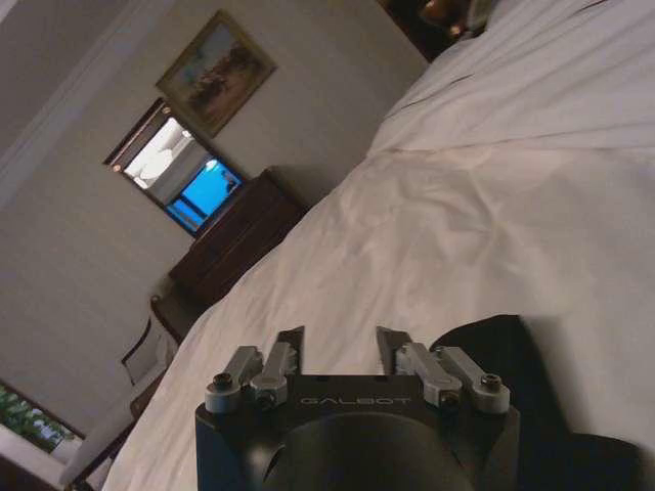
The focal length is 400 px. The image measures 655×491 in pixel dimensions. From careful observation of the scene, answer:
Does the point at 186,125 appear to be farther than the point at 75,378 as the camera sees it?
No

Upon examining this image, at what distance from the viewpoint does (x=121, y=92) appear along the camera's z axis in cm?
319.1

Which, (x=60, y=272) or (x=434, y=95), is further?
(x=60, y=272)

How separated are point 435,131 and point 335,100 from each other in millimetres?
2704

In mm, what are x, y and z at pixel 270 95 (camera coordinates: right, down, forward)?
(-436, -1262, 3295)

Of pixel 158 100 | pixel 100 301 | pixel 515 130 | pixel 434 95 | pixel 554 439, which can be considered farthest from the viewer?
pixel 100 301

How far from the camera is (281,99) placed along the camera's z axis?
3310mm

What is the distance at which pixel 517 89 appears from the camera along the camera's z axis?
54.0 centimetres

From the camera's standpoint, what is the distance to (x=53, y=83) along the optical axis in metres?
2.964

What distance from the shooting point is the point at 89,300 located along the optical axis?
355.4cm

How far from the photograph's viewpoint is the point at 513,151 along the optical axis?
0.590m

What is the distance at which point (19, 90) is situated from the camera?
271.9 cm

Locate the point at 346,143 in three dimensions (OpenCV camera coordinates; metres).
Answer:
(0.196, -0.896, 3.428)

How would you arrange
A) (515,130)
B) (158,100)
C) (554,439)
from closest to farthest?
(554,439), (515,130), (158,100)

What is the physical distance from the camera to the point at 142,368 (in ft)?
11.906

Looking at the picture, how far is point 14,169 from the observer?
3.212 meters

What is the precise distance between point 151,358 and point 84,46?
102.29 inches

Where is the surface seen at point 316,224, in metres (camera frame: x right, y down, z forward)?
(-0.021, -0.075, 1.266)

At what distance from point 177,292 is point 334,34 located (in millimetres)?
2434

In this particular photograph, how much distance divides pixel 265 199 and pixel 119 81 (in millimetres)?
1548

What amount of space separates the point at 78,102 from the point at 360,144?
91.07 inches

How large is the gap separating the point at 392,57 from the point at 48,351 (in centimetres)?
399.9

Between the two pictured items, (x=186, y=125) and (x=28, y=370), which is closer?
(x=186, y=125)
